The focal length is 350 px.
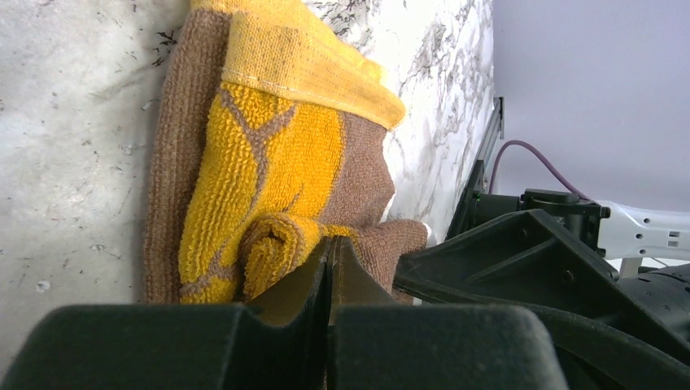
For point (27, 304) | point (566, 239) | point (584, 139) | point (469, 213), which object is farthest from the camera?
point (584, 139)

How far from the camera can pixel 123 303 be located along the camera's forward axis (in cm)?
9.1

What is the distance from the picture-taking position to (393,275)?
16.3cm

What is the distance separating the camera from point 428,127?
307 millimetres

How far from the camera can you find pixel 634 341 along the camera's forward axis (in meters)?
0.122

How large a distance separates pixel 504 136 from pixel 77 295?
2.495 ft

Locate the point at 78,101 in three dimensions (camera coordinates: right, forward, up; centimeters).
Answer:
(-6.0, 7.8, 2.2)

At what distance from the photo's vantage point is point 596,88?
23.46 inches

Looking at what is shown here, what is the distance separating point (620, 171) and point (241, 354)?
0.819m

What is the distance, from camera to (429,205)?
1.091ft

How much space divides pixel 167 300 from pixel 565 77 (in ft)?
2.316

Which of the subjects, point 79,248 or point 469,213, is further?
point 469,213

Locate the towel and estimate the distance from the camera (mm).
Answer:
(268,155), 95 mm

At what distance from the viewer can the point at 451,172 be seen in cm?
40.0

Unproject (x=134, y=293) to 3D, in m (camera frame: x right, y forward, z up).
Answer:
(-0.057, 0.093, -0.025)

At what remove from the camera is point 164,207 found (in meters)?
0.092

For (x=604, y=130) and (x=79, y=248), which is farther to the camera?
(x=604, y=130)

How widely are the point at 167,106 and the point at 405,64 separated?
19.3cm
